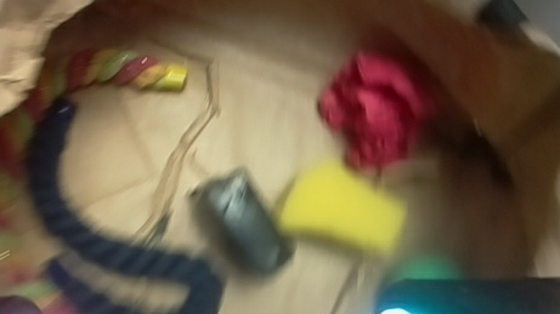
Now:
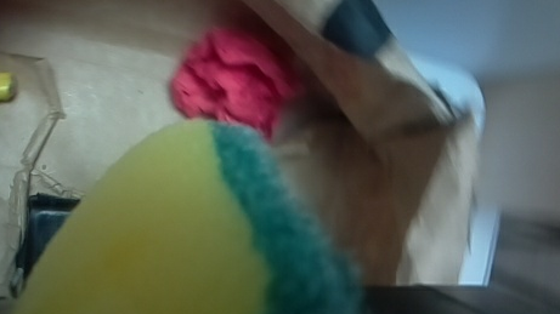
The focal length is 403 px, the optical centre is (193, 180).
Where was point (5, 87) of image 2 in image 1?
[181, 78]
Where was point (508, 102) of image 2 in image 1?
out of view
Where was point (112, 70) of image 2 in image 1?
[264, 83]
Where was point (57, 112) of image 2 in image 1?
[215, 107]
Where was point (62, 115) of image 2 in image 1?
[218, 111]
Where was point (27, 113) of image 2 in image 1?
[191, 105]
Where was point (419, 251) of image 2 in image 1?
out of view
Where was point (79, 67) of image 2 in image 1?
[238, 76]
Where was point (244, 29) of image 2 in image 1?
[386, 53]
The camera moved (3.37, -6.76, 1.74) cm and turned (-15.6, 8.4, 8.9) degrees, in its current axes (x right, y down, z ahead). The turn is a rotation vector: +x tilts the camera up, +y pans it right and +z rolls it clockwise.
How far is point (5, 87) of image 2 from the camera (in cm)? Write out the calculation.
Same point in image 1: (181, 78)
Lens distortion: small
With the camera's turn undone = (181, 78) rotated by (15.6, -8.4, -8.9) degrees = (89, -45)
Disparity in y = -45 - 87 = -132 px
Pixels from centre = -45 - 180 = -225 px
Depth = (focal length * move down - pixels from centre * move ahead) / disparity = (403 * (-6.76) - (-225) * 1.74) / (-132) = (-2724.28 - (-391.5)) / (-132) = -2332.78 / (-132) = 17.7 cm
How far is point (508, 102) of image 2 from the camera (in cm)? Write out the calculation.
Same point in image 1: out of view, so can't triangulate
Depth: about 21.0 cm
